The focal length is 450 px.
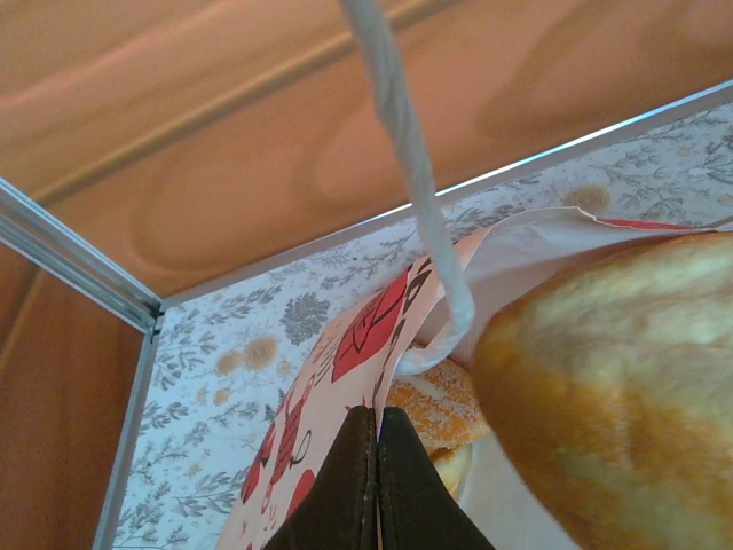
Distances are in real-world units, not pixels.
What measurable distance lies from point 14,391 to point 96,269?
0.550ft

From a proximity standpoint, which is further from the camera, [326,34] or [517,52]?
[517,52]

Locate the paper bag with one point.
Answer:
[344, 344]

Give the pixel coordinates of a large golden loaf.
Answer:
(619, 391)

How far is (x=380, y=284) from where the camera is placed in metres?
0.459

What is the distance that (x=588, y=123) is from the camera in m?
0.483

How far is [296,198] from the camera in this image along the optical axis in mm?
523

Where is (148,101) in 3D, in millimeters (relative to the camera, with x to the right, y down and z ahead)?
(-207, -163, 418)

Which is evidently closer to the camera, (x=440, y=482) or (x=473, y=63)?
(x=440, y=482)

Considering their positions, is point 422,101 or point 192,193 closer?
point 422,101

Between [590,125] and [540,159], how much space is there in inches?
2.82

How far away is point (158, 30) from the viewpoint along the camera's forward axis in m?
0.375

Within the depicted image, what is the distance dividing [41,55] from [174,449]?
14.81 inches

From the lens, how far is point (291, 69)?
41.2 cm

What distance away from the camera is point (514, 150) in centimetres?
50.1

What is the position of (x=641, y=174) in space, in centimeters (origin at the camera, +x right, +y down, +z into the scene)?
(25.7, -9.2, 41.3)

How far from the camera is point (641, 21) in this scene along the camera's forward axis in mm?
411

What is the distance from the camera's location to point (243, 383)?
455 mm

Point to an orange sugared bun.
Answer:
(446, 401)

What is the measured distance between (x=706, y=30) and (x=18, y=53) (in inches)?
24.46
